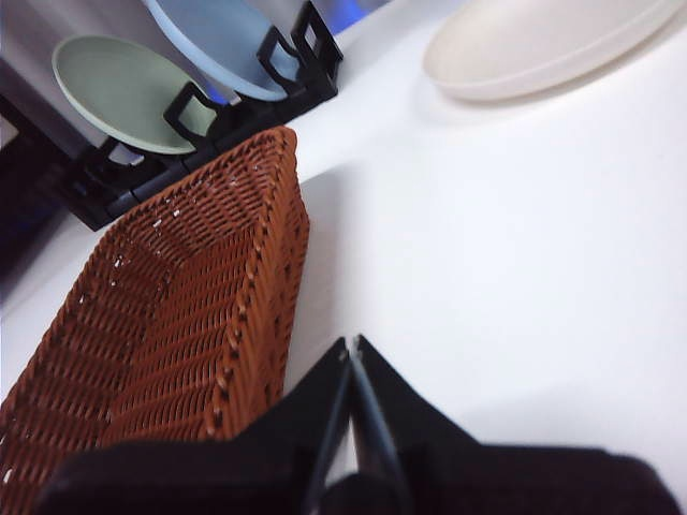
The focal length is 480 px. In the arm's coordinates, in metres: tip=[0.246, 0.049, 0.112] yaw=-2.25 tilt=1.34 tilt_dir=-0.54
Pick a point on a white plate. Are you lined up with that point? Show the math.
White plate: at (499, 48)
Spot straight below the gripper: (469, 497)
Gap right in the picture ≈ 0.105 m
Gap up in the picture ≈ 0.334 m
Picture right, in the arm's axes = (cos(yaw), sin(yaw)) = (cos(-2.25), sin(-2.25)) = (-0.628, -0.778)
Picture up, in the arm's axes = (-sin(yaw), cos(yaw)) = (0.778, -0.628)
Move = gap right × picture right + gap up × picture up = 0.105 × (-0.628, -0.778) + 0.334 × (0.778, -0.628) = (0.194, -0.291) m
Goal = tip + move = (0.246, 0.049) + (0.194, -0.291) = (0.440, -0.242) m
Distance to move = √(0.194² + (-0.291)²) = 0.350 m
Lined up (within 0.02 m)? 0.350 ≥ 0.02, so no
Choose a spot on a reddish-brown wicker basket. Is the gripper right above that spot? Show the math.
Reddish-brown wicker basket: at (165, 342)
Spot straight below the gripper: (469, 497)
Gap right in the picture ≈ -0.198 m
Gap up in the picture ≈ 0.154 m
Picture right, in the arm's axes = (cos(yaw), sin(yaw)) = (cos(-2.25), sin(-2.25)) = (-0.628, -0.778)
Picture up, in the arm's axes = (-sin(yaw), cos(yaw)) = (0.778, -0.628)
Move = gap right × picture right + gap up × picture up = -0.198 × (-0.628, -0.778) + 0.154 × (0.778, -0.628) = (0.244, 0.057) m
Goal = tip + move = (0.246, 0.049) + (0.244, 0.057) = (0.490, 0.106) m
Distance to move = √(0.244² + 0.057²) = 0.251 m
Lined up (within 0.02 m)? 0.251 ≥ 0.02, so no
